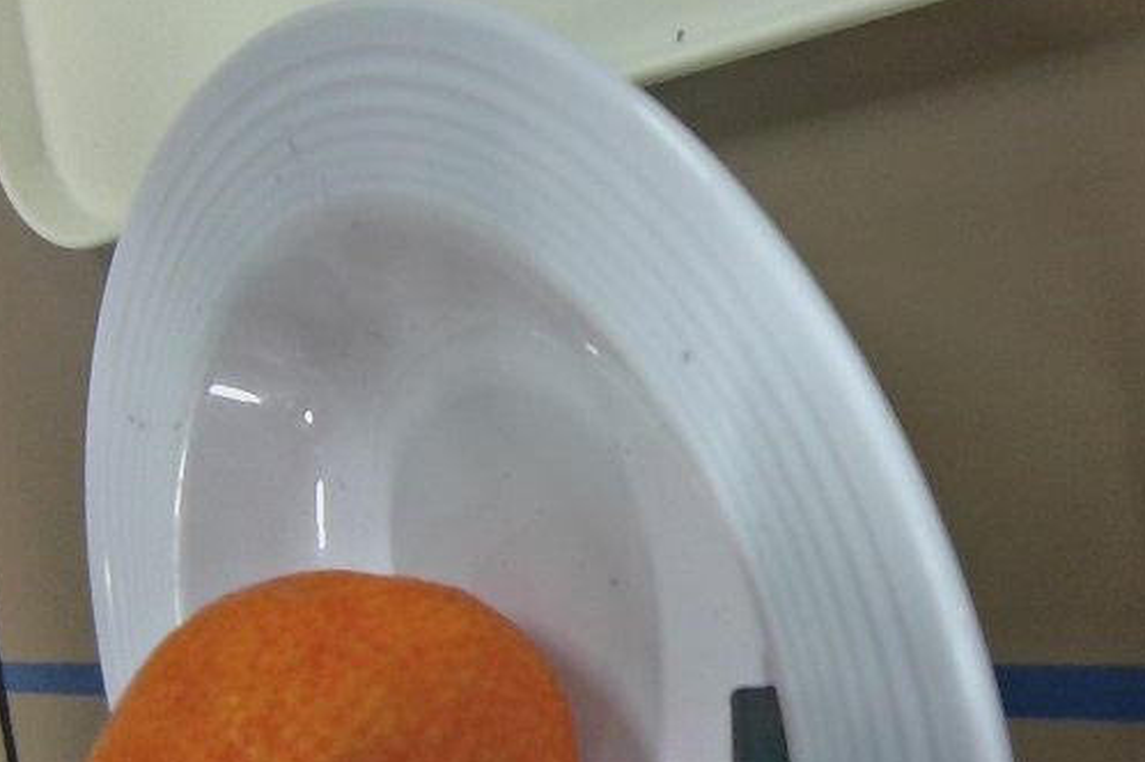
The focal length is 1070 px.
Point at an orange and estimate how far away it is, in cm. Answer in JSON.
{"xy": [343, 740], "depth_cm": 15.0}
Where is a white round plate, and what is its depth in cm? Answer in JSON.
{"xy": [450, 320], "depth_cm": 18.6}
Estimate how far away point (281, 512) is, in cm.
22.2
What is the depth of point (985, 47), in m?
0.18
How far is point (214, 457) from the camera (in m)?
0.22
